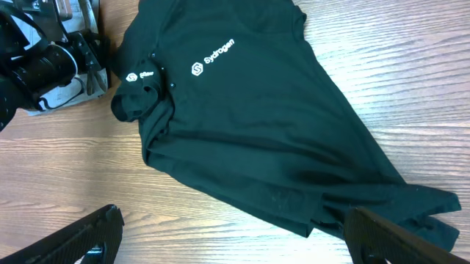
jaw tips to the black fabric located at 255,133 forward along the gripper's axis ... 12 inches
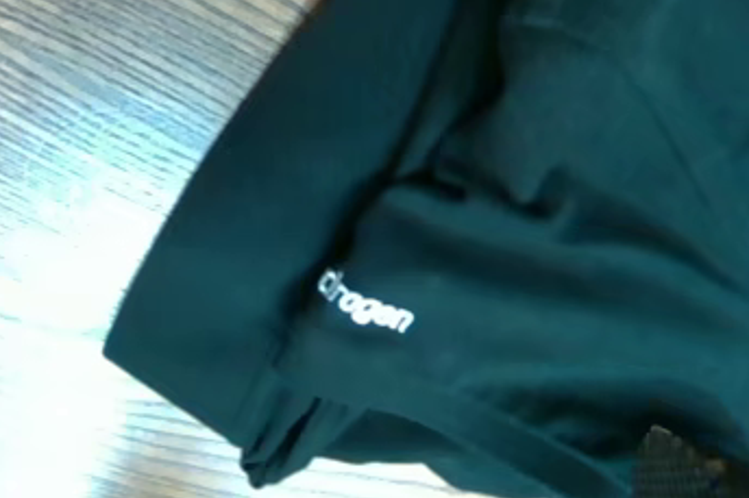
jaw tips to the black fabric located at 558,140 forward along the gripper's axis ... 5 inches
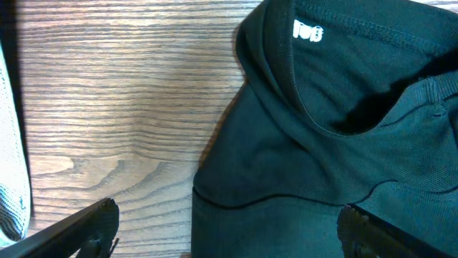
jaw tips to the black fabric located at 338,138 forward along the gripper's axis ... 2 inches
